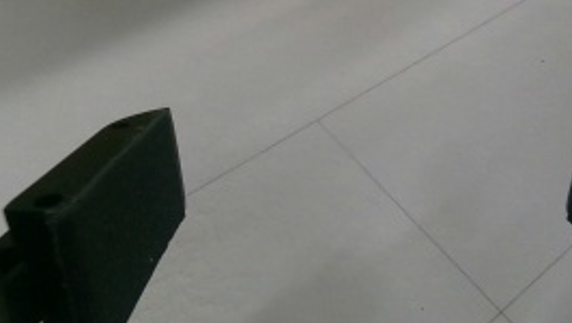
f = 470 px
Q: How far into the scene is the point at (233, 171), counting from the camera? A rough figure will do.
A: About 17 centimeters.
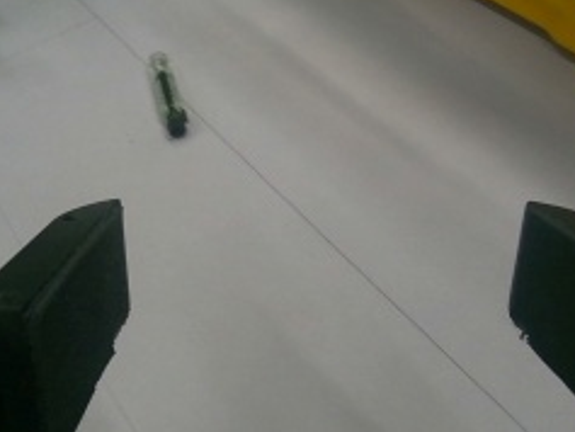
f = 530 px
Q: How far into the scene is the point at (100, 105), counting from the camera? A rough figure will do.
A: About 25 centimeters.
